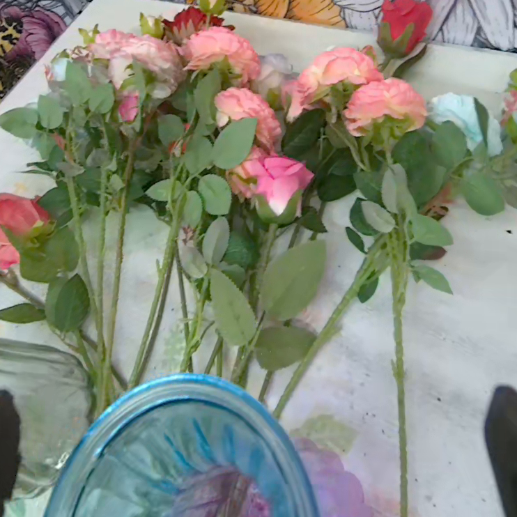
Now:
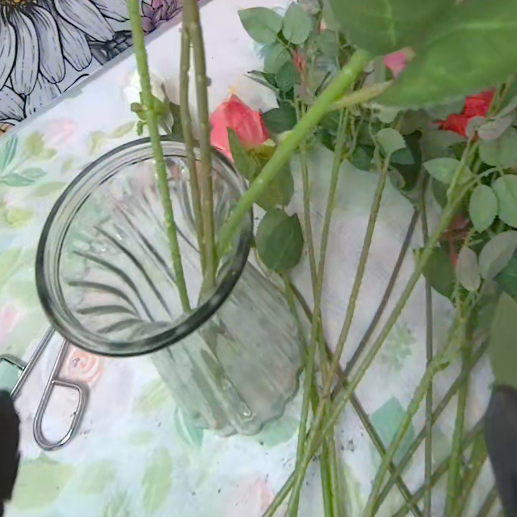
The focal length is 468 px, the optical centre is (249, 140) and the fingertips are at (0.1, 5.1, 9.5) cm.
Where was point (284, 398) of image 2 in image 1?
[78, 442]
